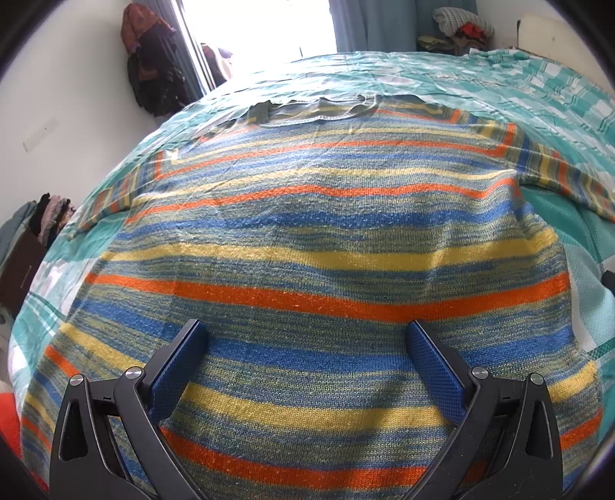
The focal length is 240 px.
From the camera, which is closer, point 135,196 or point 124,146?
point 135,196

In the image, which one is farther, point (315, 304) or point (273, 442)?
point (315, 304)

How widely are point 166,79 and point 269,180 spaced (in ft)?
7.265

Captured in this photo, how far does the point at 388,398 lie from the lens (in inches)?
2.76

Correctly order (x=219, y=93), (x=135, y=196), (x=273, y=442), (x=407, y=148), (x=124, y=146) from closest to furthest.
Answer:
(x=273, y=442)
(x=407, y=148)
(x=135, y=196)
(x=219, y=93)
(x=124, y=146)

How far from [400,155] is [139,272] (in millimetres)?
210

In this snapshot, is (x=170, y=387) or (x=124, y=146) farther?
(x=124, y=146)

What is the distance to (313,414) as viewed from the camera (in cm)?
6.9

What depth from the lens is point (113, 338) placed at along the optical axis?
4.00 inches

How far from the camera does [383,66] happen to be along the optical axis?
1.726 ft

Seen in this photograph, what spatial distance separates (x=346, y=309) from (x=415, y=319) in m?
0.030

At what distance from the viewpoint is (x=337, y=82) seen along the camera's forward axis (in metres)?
0.391

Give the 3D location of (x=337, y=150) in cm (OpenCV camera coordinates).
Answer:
(2.7, -8.7, 18.3)

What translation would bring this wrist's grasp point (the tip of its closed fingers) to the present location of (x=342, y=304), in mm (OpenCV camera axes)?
(15, -14, -36)

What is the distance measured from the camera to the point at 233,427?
0.223 feet

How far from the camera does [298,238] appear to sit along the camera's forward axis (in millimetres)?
121

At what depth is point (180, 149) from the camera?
299 millimetres

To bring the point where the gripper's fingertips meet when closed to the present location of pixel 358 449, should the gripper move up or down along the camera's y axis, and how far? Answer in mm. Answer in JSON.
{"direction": "down", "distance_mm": 30}

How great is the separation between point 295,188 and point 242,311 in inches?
3.52

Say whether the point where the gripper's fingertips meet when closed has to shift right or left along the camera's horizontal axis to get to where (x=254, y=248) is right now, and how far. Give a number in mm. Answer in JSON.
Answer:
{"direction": "left", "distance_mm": 26}

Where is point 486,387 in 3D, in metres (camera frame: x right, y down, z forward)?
(0.058, 0.043, 0.050)

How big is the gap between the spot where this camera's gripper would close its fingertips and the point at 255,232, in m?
0.055

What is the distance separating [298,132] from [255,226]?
14.2 cm

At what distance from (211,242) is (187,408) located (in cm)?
9.2

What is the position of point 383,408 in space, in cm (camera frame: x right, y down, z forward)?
(2.8, 5.4, 6.8)

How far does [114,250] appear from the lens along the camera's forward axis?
0.160m

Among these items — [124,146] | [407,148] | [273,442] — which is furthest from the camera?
[124,146]
